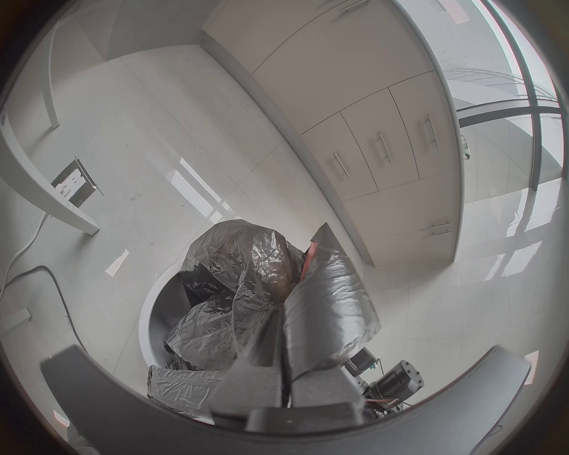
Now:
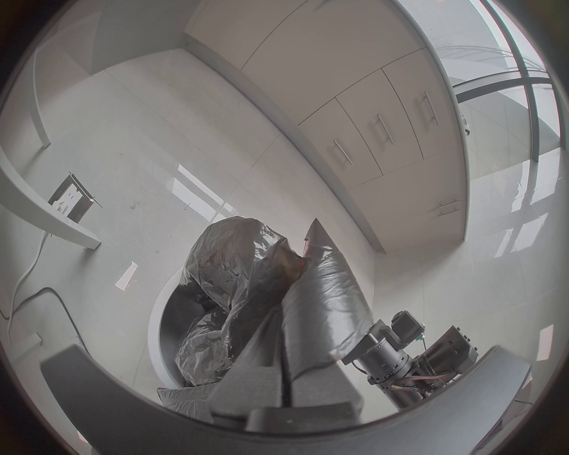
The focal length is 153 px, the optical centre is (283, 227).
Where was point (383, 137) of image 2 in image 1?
[382, 154]
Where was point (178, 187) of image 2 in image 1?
[180, 181]
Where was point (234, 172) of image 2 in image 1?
[233, 175]
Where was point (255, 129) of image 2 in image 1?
[259, 133]
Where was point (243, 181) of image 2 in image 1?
[242, 184]
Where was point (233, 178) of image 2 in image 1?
[232, 180]
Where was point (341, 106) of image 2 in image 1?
[345, 121]
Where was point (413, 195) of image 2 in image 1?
[406, 214]
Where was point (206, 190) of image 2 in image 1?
[205, 189]
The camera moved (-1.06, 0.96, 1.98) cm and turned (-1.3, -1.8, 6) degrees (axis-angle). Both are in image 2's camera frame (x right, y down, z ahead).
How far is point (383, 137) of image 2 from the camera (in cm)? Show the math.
Match in image 1: (382, 154)
Lens distortion: too large to triangulate
Depth by eye ≈ 54.7 cm
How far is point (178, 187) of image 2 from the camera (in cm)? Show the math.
Match in image 1: (180, 181)
Lens distortion: too large to triangulate
Depth by eye ≈ 36.5 cm
